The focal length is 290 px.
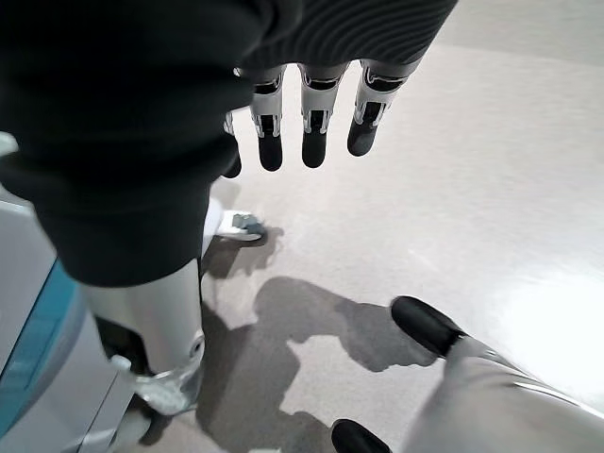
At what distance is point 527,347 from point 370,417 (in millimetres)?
317

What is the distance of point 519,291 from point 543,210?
0.505 feet

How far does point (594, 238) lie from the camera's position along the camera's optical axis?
492mm

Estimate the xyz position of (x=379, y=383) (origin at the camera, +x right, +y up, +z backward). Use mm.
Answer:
(168, -316, -596)

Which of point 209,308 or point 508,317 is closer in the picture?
point 508,317

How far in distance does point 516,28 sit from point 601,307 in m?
0.580

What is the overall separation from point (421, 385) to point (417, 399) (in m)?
0.029

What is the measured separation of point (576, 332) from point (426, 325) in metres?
0.228

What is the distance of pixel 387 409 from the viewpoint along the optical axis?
1.912 feet

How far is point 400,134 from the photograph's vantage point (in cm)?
67.6

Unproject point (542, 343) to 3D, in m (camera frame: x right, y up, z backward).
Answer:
(0.411, -0.191, -0.488)

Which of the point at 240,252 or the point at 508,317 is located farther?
the point at 240,252

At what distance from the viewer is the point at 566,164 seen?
1.746ft

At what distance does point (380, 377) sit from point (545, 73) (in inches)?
27.58

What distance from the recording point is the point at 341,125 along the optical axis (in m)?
0.746

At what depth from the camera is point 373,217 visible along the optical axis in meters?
0.661

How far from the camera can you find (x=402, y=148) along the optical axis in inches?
26.27

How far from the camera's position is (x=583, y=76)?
550mm

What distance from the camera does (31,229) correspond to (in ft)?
1.133

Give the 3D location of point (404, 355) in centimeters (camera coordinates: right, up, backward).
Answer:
(21.6, -25.6, -59.1)
